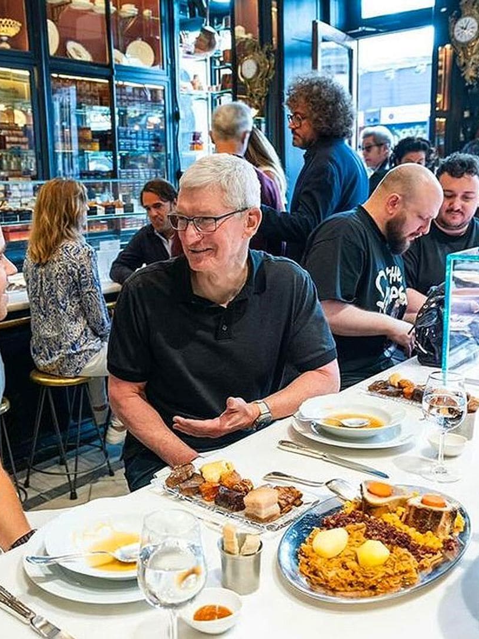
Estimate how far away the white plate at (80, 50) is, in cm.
561.3
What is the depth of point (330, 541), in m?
1.016
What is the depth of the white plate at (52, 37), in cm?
543.0
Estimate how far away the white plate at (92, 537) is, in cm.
113.0
